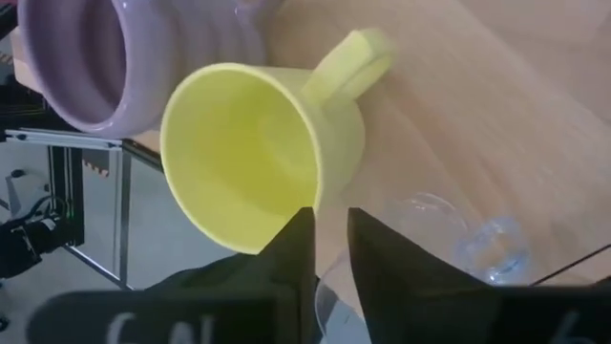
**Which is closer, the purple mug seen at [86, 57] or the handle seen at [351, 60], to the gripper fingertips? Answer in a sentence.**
Of the handle seen at [351, 60] and the purple mug seen at [86, 57], the fingertips are closer to the handle.

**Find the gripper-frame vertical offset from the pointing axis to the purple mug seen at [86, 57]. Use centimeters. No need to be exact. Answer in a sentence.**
The up/down offset of the purple mug seen at [86, 57] from the tool axis, in gripper coordinates, is 6 cm up.

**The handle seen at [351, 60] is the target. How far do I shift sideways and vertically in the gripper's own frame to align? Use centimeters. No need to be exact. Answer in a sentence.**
Aligning the claw with the handle seen at [351, 60] in gripper coordinates takes 1 cm to the right and 5 cm up.

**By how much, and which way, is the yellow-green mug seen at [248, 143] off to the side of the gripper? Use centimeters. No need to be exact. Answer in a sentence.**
The lateral move that lines the hand up with the yellow-green mug seen at [248, 143] is 4 cm to the left.

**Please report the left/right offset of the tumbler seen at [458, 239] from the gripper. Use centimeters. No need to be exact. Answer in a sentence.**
The left/right gap between the gripper fingers and the tumbler seen at [458, 239] measures 9 cm to the right.

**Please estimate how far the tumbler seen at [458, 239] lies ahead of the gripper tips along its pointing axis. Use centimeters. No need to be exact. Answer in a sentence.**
For the fingertips to be even with the tumbler seen at [458, 239], the arm must advance 7 cm.

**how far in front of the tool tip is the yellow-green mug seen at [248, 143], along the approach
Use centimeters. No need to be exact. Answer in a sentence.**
The approach depth from the fingertips to the yellow-green mug seen at [248, 143] is about 9 cm.

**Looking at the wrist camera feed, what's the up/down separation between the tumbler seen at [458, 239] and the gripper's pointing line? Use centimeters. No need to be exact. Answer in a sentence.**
The up/down offset of the tumbler seen at [458, 239] from the tool axis, in the end effector's frame, is 5 cm down.

